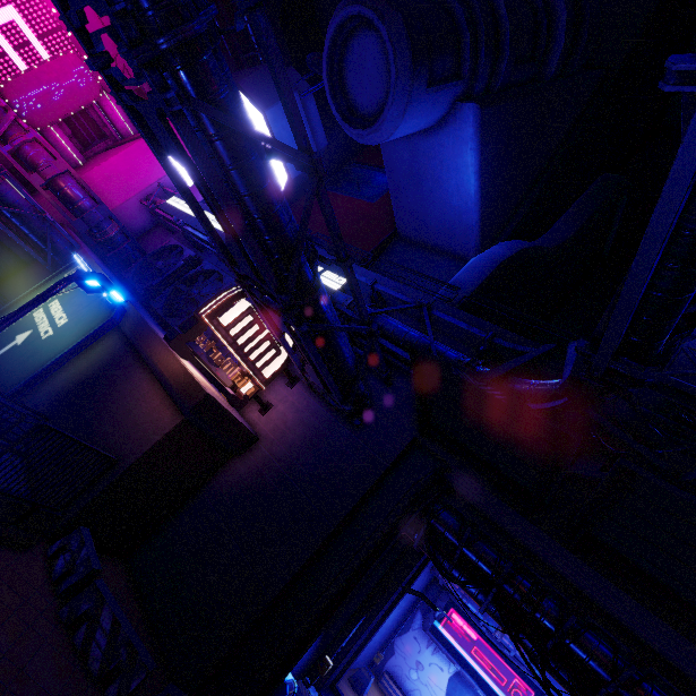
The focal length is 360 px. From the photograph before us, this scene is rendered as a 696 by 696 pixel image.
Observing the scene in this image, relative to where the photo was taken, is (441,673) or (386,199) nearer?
(441,673)

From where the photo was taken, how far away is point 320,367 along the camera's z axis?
10.1 metres

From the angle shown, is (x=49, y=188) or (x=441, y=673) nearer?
(x=49, y=188)

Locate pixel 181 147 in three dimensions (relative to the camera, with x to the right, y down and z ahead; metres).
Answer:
(-2.88, -3.46, 6.23)

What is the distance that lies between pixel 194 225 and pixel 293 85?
2033 centimetres

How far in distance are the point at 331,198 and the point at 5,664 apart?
117 feet

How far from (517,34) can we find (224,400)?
22.6 metres

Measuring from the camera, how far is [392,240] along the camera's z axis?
97.9 feet

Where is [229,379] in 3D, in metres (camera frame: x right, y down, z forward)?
(-4.82, 1.28, 14.54)

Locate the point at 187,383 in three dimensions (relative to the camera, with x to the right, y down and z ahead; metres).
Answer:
(-5.16, 1.13, 11.51)

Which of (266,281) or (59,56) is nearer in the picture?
(266,281)

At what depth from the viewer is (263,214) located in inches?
273

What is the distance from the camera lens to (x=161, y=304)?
19432mm

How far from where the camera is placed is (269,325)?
36.2 feet

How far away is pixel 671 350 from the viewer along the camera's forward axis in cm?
610

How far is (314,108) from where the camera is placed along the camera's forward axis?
33.9 meters

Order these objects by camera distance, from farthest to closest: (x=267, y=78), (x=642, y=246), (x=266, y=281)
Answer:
(x=267, y=78) > (x=266, y=281) > (x=642, y=246)

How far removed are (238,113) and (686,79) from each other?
564 centimetres

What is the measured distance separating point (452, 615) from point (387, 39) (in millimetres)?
32591

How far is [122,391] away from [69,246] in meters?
13.9

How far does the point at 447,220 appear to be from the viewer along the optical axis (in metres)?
24.5

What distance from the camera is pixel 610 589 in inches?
345

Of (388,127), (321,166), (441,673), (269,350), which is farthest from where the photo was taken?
(441,673)
